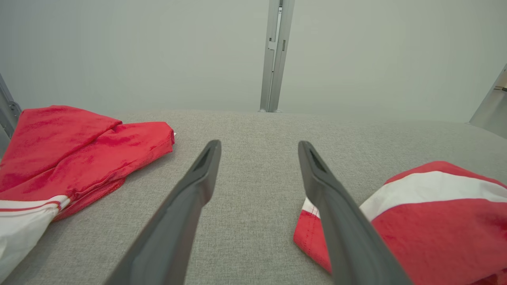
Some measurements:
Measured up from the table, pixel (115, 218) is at 0 in.
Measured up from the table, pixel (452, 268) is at 2 in.
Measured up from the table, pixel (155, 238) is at 5 in.
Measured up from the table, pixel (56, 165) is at 1 in.
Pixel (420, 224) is 2 in above the table.
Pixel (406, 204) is 2 in above the table.
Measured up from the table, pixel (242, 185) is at 0 in.
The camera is 8 in above the table.
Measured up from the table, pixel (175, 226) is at 5 in.
